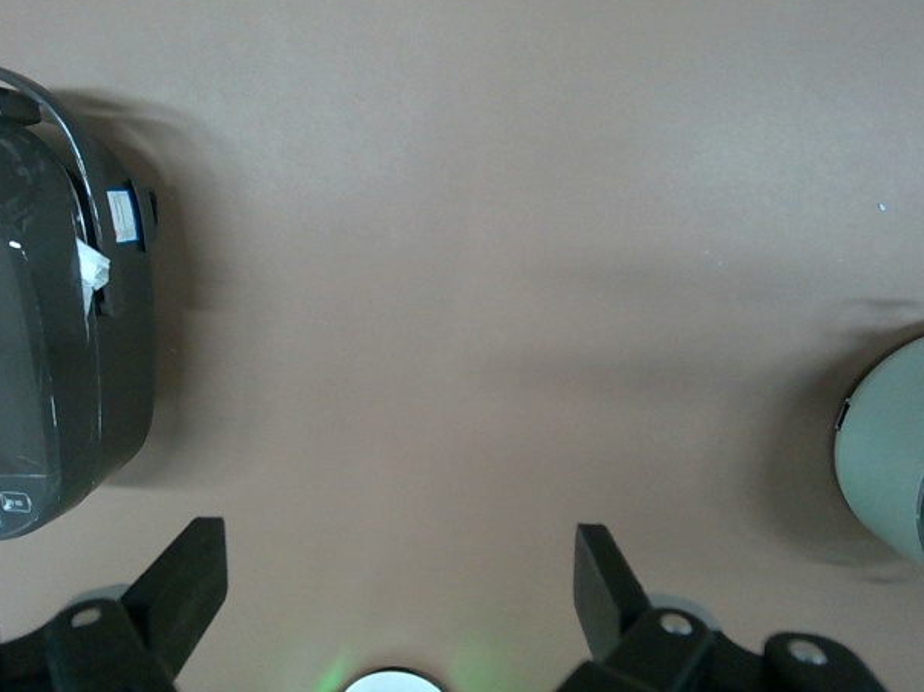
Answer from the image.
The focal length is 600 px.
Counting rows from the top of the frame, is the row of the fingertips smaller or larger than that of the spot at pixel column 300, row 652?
smaller
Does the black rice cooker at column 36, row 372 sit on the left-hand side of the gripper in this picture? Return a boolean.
true
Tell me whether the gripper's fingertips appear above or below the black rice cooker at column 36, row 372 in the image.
below
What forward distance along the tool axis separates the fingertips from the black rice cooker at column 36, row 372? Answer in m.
0.288 m
